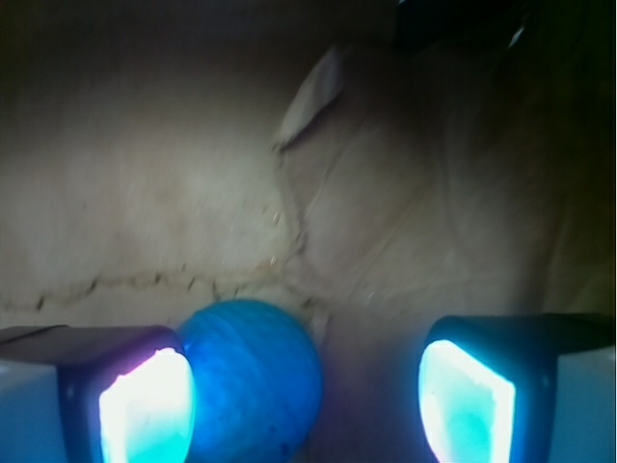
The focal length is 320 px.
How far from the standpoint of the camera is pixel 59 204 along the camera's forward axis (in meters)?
0.09

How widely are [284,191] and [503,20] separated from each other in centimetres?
7.7

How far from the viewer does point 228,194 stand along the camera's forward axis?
0.10m

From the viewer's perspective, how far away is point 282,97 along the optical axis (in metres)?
0.10

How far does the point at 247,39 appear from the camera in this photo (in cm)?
9.6

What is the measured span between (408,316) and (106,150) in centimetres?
10.6

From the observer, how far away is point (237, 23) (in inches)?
3.73

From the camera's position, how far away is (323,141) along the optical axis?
92 mm

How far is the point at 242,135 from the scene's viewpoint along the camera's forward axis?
9.9 cm

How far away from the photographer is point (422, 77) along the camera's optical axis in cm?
9.6

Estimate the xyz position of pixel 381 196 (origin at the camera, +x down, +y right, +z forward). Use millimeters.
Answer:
(-12, 27, 98)

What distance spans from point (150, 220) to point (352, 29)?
0.09 m

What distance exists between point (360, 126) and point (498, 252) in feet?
0.19

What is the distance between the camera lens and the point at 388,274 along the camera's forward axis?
0.10 metres

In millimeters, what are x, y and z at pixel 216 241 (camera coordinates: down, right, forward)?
(2, -23, 96)

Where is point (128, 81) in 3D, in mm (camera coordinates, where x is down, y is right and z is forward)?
(-47, -50, 93)

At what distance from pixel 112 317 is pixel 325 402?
0.221ft

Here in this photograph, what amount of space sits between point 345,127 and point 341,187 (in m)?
0.02
